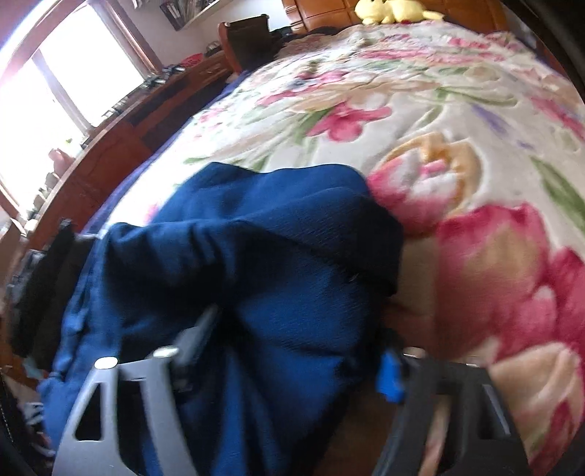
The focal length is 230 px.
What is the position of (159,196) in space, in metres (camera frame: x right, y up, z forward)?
(-0.191, 0.076, 0.280)

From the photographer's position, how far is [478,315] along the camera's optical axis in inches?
3.13

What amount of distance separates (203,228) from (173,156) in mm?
422

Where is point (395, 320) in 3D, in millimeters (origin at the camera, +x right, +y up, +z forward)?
(51, -35, 98)

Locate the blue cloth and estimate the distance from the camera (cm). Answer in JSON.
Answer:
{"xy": [255, 293], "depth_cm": 9.4}

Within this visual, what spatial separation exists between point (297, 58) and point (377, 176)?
3.035 feet

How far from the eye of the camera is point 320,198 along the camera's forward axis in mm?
90

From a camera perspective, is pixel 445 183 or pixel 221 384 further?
pixel 445 183

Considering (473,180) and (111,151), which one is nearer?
(473,180)

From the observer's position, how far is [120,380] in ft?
0.17

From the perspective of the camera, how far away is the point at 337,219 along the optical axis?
8.4 centimetres

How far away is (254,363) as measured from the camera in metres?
0.09

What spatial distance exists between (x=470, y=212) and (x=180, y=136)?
66.9cm

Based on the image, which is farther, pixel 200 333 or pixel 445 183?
pixel 445 183

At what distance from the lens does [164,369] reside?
5.6cm

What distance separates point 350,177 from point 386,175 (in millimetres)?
46

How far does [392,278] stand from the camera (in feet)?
0.29

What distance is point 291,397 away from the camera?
7.5cm
